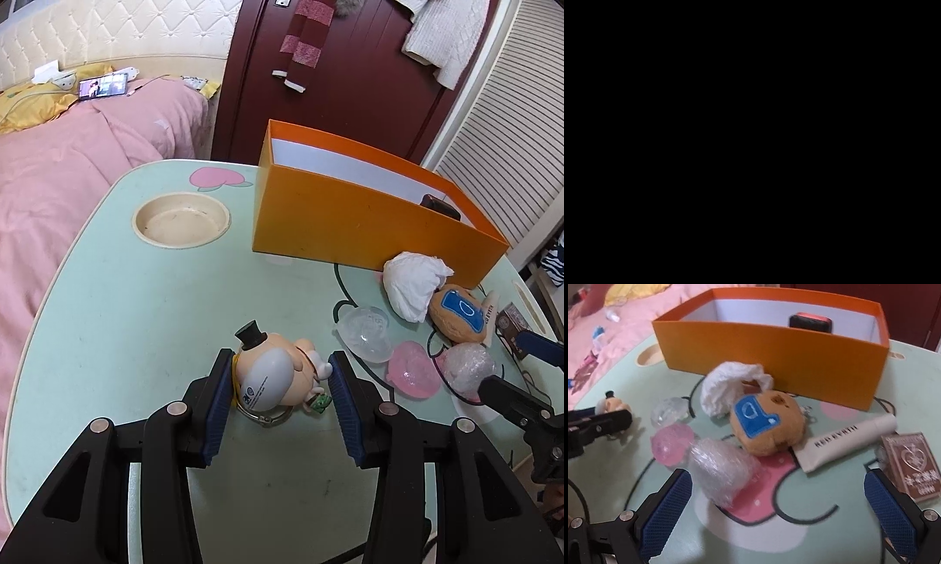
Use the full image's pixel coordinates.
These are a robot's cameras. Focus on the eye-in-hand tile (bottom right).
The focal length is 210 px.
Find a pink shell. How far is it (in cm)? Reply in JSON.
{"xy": [672, 442], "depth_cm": 14.5}
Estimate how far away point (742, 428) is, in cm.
13.7
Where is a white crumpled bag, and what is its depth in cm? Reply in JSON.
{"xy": [730, 383], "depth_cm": 16.2}
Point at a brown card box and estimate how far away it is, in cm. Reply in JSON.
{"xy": [913, 464], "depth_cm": 11.7}
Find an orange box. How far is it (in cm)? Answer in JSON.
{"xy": [777, 356], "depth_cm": 16.9}
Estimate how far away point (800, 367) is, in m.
0.169
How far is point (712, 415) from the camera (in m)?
0.166
